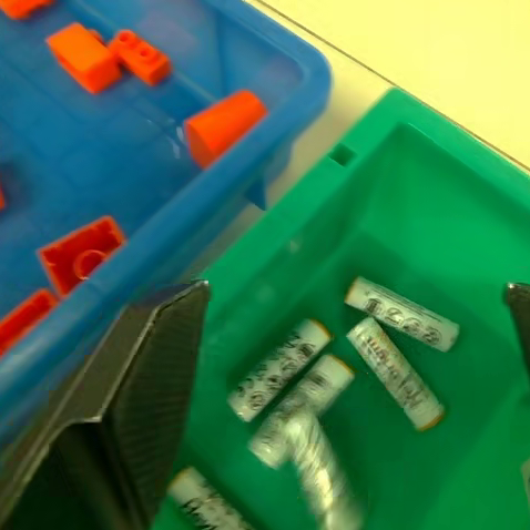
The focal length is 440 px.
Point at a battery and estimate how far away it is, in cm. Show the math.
Position in the image: (367, 296)
Endpoints: (350, 288), (455, 340)
Size in pixels = sqrt((455 - 350)^2 + (340 - 288)^2) = 117 px
Real size: about 5.3 cm
Distance = focal length * real size / size in pixels = 440 * 5.3 / 117 = 19.9 cm
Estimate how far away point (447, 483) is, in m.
0.18
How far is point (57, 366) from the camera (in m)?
0.13
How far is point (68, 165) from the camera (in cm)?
23.1
